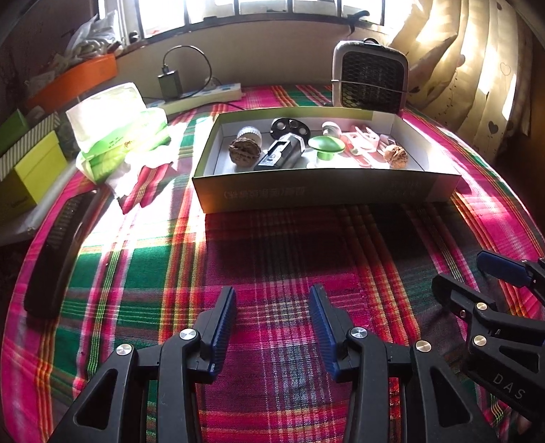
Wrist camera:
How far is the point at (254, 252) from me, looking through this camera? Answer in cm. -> 15.0
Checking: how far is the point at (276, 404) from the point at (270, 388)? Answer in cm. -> 0.9
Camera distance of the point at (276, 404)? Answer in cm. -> 8.3
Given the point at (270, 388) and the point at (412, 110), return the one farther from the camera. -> point at (412, 110)
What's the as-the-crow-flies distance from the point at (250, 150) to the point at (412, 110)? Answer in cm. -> 46.0
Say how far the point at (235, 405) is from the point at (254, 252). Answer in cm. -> 9.9
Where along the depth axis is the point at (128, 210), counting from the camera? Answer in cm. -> 19.1
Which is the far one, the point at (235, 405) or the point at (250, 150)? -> point at (250, 150)
